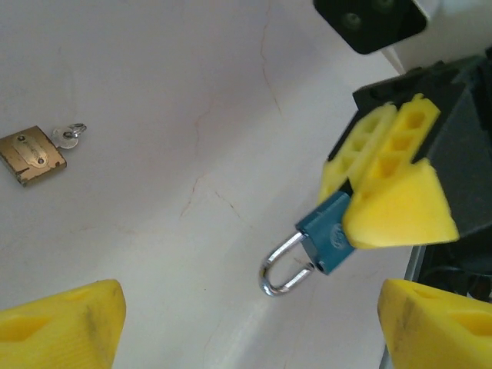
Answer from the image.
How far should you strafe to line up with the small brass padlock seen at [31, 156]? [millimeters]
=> Left: 126 mm.
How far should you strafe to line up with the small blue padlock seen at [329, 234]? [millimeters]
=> Right: 30 mm.
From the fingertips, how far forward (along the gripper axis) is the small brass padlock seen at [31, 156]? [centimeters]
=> 9.2 cm.
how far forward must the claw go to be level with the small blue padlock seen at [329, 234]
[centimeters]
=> 2.8 cm.
